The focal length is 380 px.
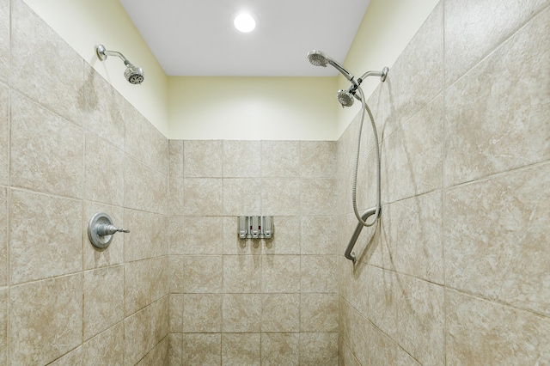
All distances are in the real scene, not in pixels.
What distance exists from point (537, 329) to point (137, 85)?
2084 millimetres

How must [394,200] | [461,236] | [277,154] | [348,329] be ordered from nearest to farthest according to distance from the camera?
[461,236] < [394,200] < [348,329] < [277,154]

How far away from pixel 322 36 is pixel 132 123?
3.95 feet

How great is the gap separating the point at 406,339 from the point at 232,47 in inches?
74.3

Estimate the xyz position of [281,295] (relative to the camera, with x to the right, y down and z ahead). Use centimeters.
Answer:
(5, 81, 270)

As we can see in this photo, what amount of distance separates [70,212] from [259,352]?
5.96 ft

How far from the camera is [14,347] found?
1.07 m

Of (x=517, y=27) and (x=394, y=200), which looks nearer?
(x=517, y=27)

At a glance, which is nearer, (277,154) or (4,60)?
(4,60)

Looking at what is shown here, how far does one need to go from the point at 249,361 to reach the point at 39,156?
208 centimetres

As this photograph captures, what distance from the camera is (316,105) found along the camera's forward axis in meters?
2.83

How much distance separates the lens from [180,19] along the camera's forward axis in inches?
80.9

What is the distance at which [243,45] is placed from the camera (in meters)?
2.35

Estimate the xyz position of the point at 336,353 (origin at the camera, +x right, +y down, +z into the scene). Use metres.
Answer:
(0.44, 1.21, 2.68)

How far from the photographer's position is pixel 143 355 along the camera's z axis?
84.2 inches

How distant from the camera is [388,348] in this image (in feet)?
5.10

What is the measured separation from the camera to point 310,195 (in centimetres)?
275

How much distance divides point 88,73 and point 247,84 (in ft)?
4.65

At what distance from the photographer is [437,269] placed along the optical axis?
44.3 inches

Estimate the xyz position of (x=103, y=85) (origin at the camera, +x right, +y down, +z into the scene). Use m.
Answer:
(-0.76, -0.43, 1.68)

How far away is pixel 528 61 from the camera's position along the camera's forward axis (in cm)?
75

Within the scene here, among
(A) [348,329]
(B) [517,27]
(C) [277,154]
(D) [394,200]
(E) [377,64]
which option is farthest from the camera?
(C) [277,154]
